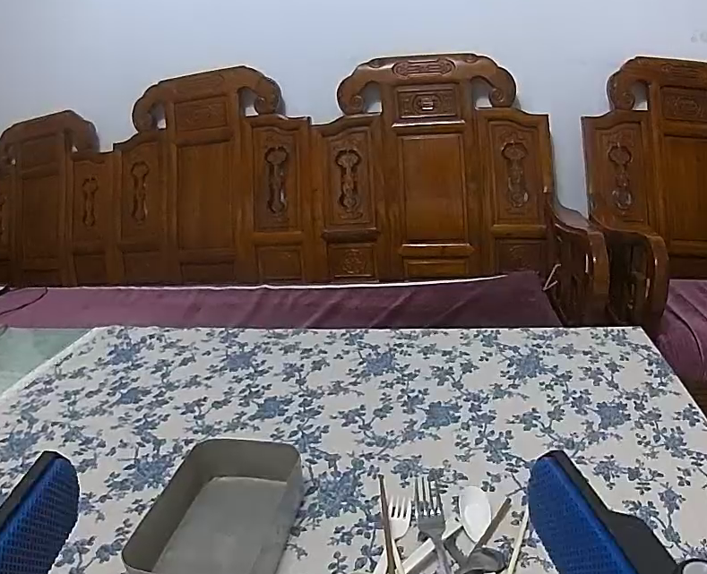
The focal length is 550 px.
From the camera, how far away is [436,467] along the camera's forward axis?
597mm

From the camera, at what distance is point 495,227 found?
1538 millimetres

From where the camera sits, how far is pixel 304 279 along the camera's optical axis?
1651 mm

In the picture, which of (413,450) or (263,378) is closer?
(413,450)

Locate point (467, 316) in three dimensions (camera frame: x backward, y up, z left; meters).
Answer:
(-1.296, -0.069, -0.271)

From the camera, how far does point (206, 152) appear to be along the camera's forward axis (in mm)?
1687

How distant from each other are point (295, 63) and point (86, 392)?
120.8 centimetres

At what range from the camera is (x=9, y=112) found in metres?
1.824

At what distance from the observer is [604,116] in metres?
1.455

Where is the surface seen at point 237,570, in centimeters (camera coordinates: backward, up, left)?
(-45.5, -26.3, 10.4)

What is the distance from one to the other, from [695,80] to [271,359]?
1.473 metres

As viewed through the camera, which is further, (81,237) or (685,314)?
(81,237)

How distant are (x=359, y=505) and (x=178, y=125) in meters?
1.490

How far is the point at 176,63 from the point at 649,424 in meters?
1.693

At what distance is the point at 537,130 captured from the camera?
149.5 cm

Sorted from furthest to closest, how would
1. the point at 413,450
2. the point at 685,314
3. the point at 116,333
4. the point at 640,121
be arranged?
the point at 640,121, the point at 685,314, the point at 116,333, the point at 413,450

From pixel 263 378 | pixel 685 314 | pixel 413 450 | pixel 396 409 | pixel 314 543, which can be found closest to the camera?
pixel 314 543

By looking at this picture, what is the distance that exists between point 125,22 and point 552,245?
5.173 feet

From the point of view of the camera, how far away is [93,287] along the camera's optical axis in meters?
1.796

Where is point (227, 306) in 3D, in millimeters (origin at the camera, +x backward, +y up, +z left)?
(-1443, -52, 335)

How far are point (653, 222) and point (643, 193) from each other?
0.088m

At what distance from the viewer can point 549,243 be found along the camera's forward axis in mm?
1502
